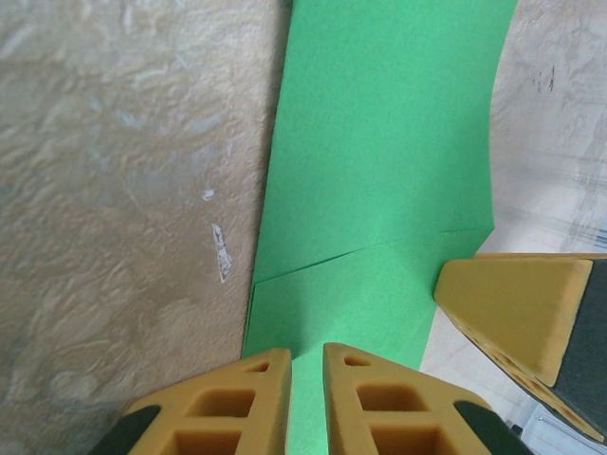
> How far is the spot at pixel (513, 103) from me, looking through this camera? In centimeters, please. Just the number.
14.8
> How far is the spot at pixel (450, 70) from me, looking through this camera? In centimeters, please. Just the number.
10.6
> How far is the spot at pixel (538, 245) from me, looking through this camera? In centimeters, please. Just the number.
25.4
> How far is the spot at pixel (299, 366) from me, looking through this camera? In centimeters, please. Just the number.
9.8
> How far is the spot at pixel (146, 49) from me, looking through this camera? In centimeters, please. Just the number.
5.1
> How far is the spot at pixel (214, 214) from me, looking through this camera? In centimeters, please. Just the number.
6.7
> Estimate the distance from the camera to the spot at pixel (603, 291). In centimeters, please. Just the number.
9.8
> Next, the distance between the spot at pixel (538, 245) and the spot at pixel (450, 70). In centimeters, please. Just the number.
20.1
